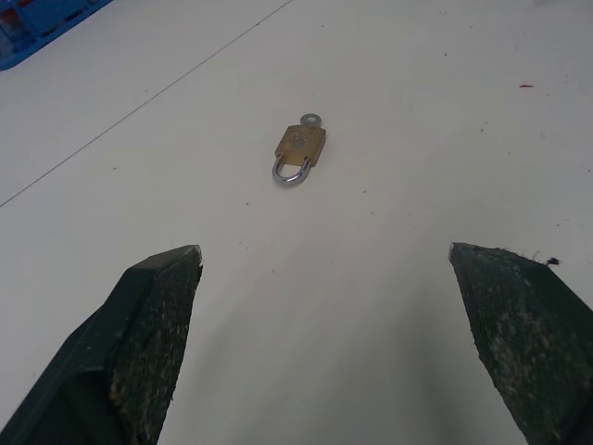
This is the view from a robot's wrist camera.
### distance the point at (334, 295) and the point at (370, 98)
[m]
It's about 0.122 m.

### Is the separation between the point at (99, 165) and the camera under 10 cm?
no

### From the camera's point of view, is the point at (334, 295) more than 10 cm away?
yes

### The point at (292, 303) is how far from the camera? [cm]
It's 14.8 cm away.

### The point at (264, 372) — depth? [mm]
133 mm or so.

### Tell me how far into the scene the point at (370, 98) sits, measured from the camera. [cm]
I'd say 21.0 cm.

